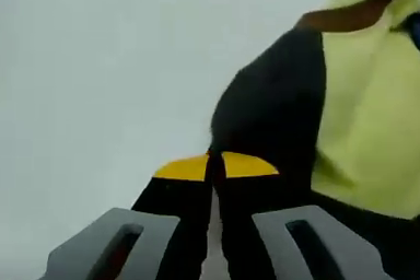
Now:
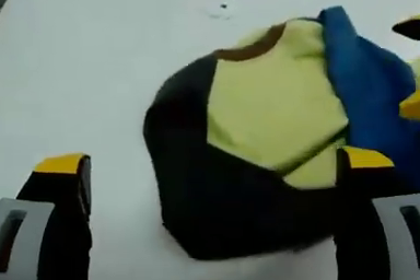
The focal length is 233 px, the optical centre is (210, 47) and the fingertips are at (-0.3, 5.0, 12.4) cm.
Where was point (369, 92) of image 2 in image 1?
out of view
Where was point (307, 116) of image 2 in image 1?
out of view
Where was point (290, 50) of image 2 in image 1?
[391, 19]
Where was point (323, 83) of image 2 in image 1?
out of view
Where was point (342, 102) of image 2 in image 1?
out of view
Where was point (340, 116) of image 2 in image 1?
out of view
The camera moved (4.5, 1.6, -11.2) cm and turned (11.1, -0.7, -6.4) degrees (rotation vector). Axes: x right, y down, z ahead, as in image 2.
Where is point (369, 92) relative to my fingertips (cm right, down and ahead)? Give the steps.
Match in image 1: out of view, so can't triangulate
Estimated depth ~ 19.8 cm
Right of the camera ~ 16.5 cm
Down from the camera ~ 4.6 cm
From the fingertips = (right, down, depth) - fingertips = (16.5, 4.6, 19.8) - (-0.3, 5.0, 12.4) = (16.8, -0.4, 7.4) cm
Between the fingers? no
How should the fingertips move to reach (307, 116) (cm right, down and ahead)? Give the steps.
Match in image 1: out of view, so can't triangulate
Estimated depth ~ 19.9 cm
Right of the camera ~ 9.2 cm
Down from the camera ~ 6.5 cm
From the fingertips = (right, down, depth) - fingertips = (9.2, 6.5, 19.9) - (-0.3, 5.0, 12.4) = (9.5, 1.5, 7.5) cm
Between the fingers? no
